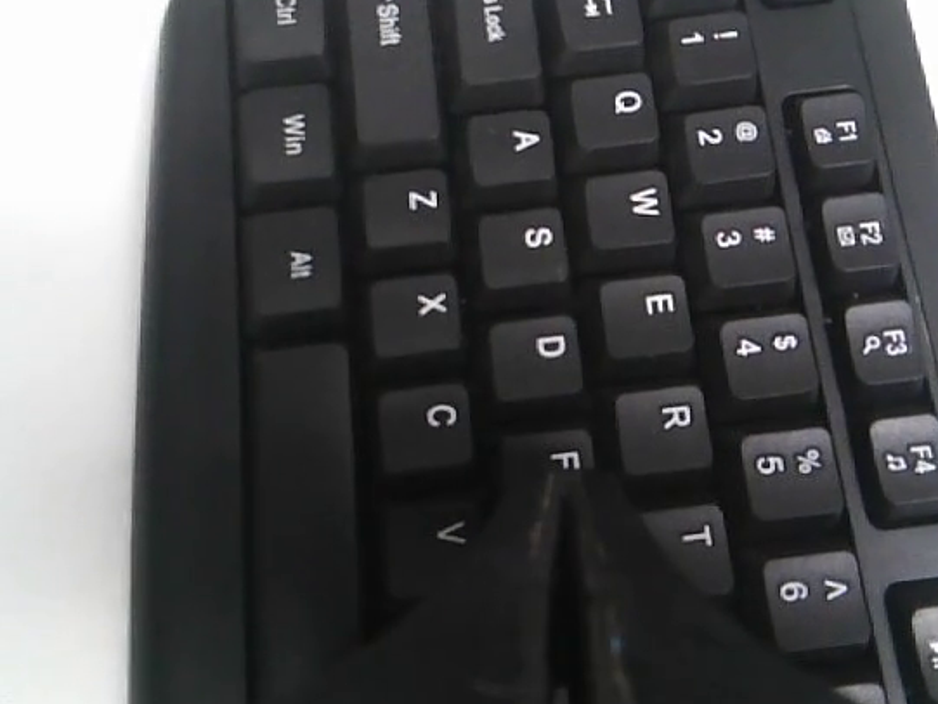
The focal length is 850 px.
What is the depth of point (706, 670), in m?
0.067
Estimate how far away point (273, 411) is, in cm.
13.8
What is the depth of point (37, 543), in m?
0.147
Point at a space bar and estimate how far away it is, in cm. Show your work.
Location: (302, 441)
Edges: (252, 526), (356, 525)
Size in the image = √((356 − 252)² + (526 − 525)²) = 104 px
Physical size ≈ 1.6 cm
Depth = focal length × physical size / size in the image = 850 × 1.6 / 104 = 13.1 cm
